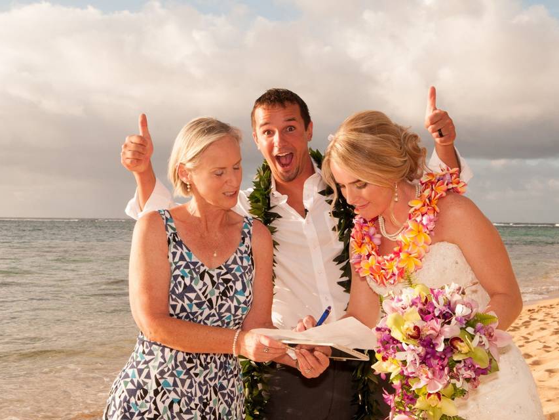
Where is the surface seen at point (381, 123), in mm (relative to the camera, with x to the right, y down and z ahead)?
(582, -498, 3135)

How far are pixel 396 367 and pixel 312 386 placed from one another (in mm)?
1641

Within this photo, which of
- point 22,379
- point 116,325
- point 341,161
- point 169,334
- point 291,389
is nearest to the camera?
point 169,334

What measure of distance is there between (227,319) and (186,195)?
706mm

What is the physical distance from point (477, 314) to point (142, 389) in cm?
159

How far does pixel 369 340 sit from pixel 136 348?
1181 millimetres

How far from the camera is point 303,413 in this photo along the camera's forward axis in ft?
12.3

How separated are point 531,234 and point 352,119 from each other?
54.3m

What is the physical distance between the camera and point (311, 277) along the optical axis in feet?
12.7

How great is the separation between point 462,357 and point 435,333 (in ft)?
0.47

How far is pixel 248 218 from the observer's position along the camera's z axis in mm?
3122

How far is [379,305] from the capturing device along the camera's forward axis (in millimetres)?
3344

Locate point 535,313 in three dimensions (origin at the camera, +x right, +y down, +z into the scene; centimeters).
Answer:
(569, 229, 1214)

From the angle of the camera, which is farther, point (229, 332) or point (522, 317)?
point (522, 317)

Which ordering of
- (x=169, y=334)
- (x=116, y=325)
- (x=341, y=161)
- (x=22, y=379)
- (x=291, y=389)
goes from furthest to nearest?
(x=116, y=325) > (x=22, y=379) > (x=291, y=389) > (x=341, y=161) > (x=169, y=334)

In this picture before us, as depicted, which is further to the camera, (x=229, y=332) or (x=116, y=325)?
(x=116, y=325)

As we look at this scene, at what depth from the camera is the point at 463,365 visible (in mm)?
2179

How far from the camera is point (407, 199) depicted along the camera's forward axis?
3.26 meters

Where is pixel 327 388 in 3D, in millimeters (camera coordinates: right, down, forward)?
(328, 1225, 3753)

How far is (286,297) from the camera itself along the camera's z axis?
3.94 metres

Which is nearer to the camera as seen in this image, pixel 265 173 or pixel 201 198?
pixel 201 198

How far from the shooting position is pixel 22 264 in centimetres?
2108

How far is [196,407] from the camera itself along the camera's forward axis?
269cm
